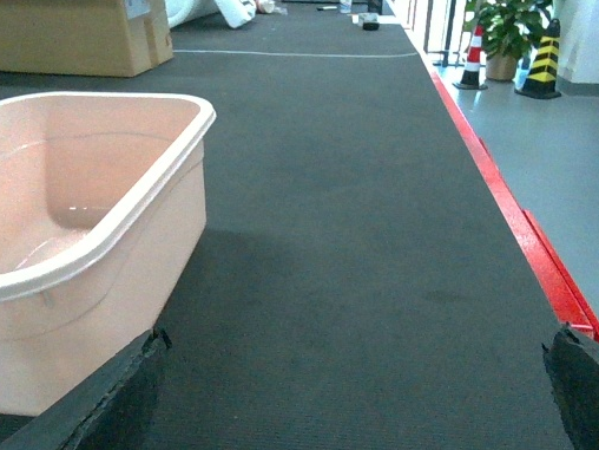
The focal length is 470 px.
Farther one, the surface at (276, 378) or the surface at (256, 82)? The surface at (256, 82)
Which one is deeper in the image, the surface at (155, 384) or the surface at (379, 395)? The surface at (379, 395)
Measure the straight-line distance from the surface at (256, 82) to the surface at (103, 262). [m] 0.971 m
From the camera's point of view, is the surface at (103, 262) more than 0.19 m away? (Y/N) Y
The surface at (109, 62) nearer to the lens than the surface at (171, 56)? (Y/N) Y
What's the spatial distance between the surface at (171, 56) and the surface at (276, 378)? [m] 1.285 m
